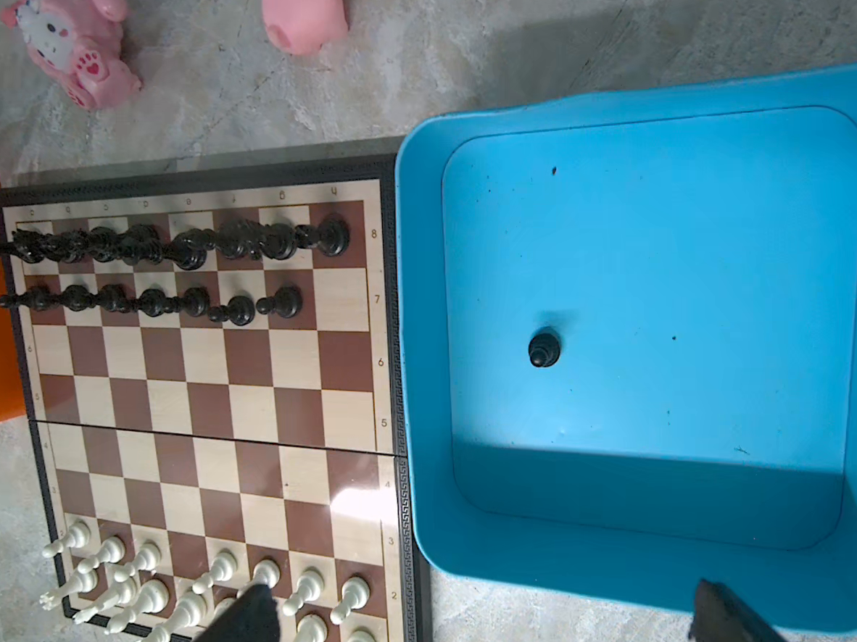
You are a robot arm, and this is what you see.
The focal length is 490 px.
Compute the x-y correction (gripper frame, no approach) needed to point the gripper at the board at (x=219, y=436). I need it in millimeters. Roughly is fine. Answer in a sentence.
To center the board at (x=219, y=436) on the tool axis, the gripper moves 155 millimeters to the left and 96 millimeters down.

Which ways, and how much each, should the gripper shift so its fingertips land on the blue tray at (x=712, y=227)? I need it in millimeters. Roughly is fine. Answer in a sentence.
Seen from the gripper's frame, the fingertips reach the blue tray at (x=712, y=227) by moving 103 millimeters to the right, 29 millimeters up and 150 millimeters forward.

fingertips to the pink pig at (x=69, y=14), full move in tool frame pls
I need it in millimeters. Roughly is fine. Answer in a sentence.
In the end effector's own frame, reaching the pink pig at (x=69, y=14) takes a move of 211 millimeters to the left, 111 millimeters up and 236 millimeters forward.

